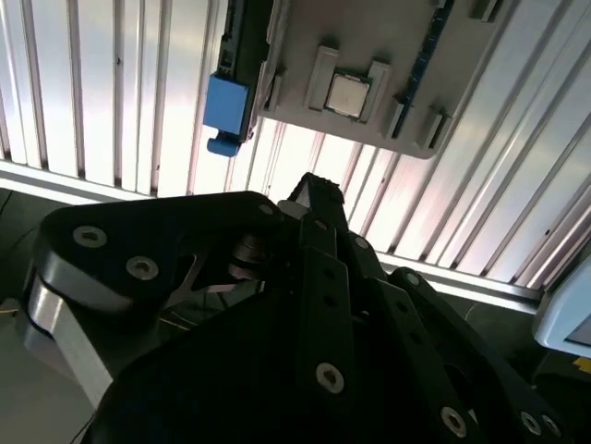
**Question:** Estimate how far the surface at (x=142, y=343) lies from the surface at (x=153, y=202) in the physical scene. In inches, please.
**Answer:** 1.4 inches

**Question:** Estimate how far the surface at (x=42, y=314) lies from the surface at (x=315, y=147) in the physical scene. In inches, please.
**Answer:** 12.6 inches

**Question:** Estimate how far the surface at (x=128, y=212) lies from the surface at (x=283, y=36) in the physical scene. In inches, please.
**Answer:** 10.5 inches

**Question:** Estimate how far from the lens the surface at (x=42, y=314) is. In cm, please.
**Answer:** 7.5 centimetres

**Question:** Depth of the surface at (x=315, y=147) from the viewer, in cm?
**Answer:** 37.1 centimetres

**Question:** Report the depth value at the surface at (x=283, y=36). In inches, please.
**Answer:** 11.9 inches

